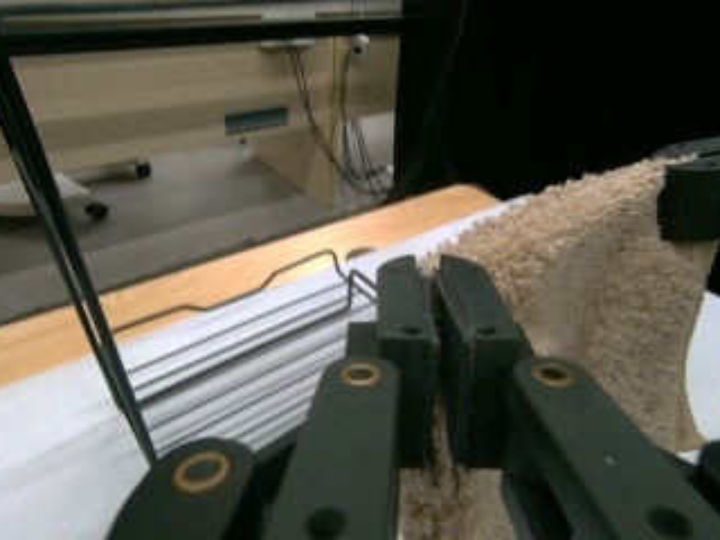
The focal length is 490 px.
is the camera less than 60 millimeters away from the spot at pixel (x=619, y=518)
yes

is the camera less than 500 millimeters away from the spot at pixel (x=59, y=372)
yes

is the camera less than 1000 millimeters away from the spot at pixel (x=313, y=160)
no

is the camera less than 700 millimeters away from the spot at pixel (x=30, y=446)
yes

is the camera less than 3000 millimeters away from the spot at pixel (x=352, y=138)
yes

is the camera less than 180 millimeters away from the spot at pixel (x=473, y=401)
yes

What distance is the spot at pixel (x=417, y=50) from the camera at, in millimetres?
1329 millimeters

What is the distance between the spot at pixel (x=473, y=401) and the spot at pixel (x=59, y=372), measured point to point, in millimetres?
377 millimeters

